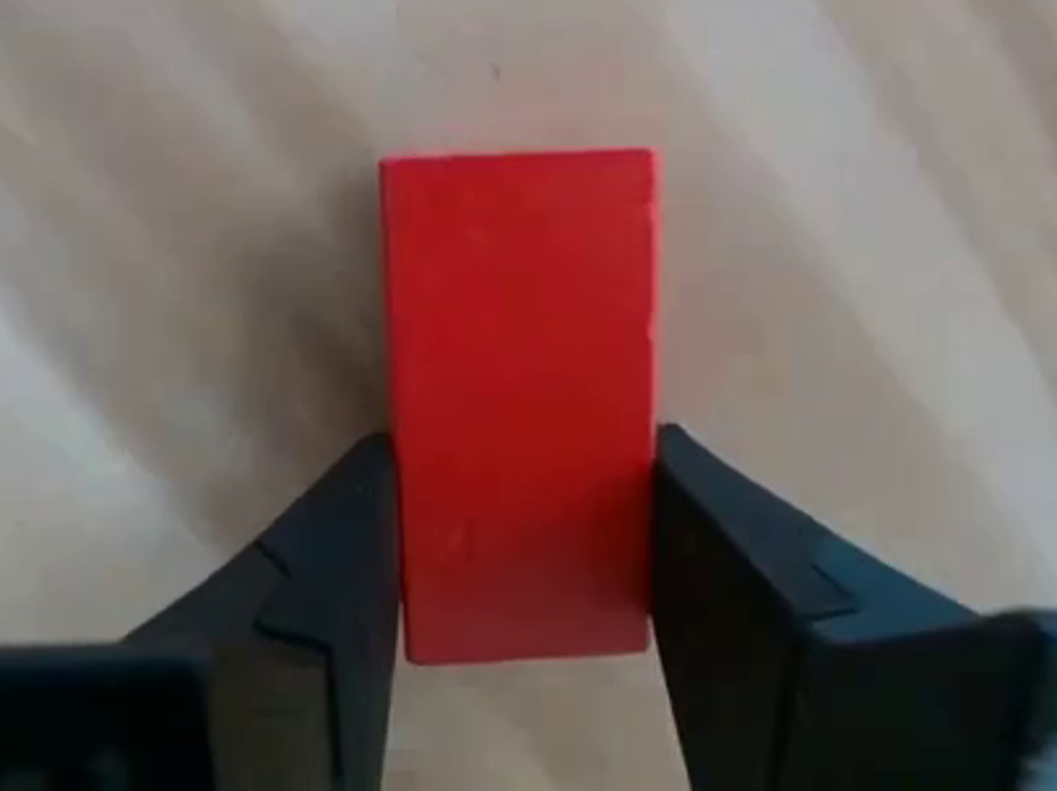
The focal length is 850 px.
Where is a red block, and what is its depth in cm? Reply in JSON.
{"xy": [524, 235], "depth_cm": 8.8}
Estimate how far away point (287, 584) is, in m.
0.068
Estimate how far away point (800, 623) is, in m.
0.061
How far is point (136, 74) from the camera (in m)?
0.104
